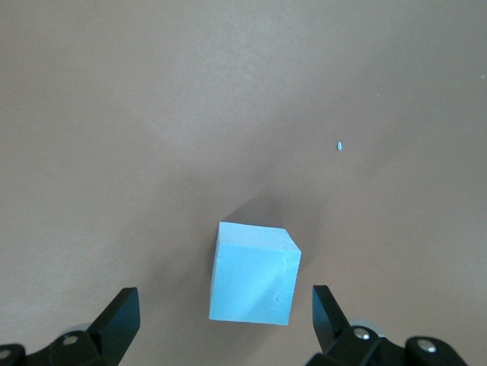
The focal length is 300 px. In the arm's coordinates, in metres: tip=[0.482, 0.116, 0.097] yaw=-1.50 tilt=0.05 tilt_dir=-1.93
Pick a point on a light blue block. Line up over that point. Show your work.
Light blue block: pixel (256, 264)
Where the gripper would land: (226, 259)
Error right in the picture ≈ 0.021 m
Error up in the picture ≈ -0.004 m
Picture right, in the arm's axes = (cos(yaw), sin(yaw)) = (cos(-1.50), sin(-1.50)) = (0.071, -0.997)
Picture up, in the arm's axes = (-sin(yaw), cos(yaw)) = (0.997, 0.071)
Move = error right × picture right + error up × picture up = 0.021 × (0.071, -0.997) + (-0.004) × (0.997, 0.071) = (-0.002, -0.021) m
Goal = tip + move = (0.482, 0.116) + (-0.002, -0.021) = (0.480, 0.095) m
Length of the move = √((-0.002)² + (-0.021)²) = 0.021 m
Already lined up (within 0.02 m)? 0.021 ≥ 0.02, so no
